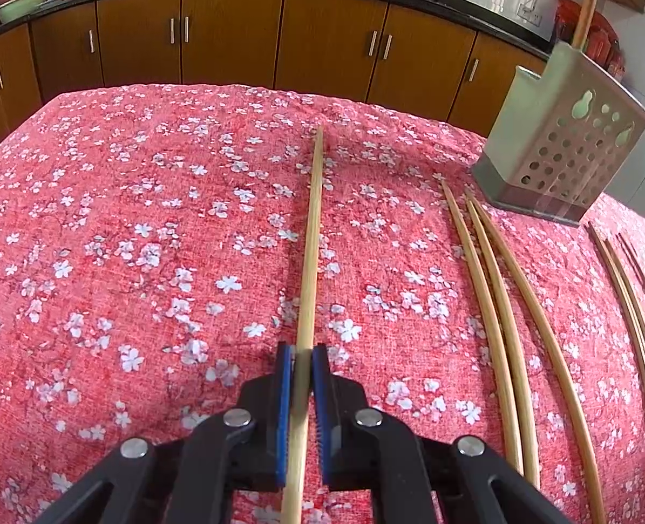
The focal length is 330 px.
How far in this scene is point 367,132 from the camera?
0.890 feet

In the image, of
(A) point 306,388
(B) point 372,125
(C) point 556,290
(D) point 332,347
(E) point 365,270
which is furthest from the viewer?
(B) point 372,125

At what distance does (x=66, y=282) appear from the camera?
5.00 inches

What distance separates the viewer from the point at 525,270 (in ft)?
0.638

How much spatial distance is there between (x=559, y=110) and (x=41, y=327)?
326 mm

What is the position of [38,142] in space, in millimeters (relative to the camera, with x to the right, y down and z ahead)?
(-251, -112, 200)

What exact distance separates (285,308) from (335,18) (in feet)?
4.065

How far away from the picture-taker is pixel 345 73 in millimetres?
1158

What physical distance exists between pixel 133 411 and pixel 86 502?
6.9 centimetres

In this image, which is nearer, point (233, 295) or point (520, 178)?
point (233, 295)

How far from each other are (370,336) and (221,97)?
259mm

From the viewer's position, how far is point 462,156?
0.281 meters

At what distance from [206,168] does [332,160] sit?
89 mm

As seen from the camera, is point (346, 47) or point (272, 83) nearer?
point (346, 47)

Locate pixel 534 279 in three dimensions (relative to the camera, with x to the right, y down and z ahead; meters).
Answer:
(0.144, 0.010, 0.191)

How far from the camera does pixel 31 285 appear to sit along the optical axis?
0.394ft

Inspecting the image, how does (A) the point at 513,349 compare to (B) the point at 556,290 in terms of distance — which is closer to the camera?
(A) the point at 513,349

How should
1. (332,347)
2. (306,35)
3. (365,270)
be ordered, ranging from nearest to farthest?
(332,347), (365,270), (306,35)

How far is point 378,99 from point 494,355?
4.348 ft

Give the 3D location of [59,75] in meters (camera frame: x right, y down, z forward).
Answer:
(-1.156, -0.863, 0.957)

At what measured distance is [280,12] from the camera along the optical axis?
94.8cm

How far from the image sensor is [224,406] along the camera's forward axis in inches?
4.34

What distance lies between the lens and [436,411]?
123 millimetres
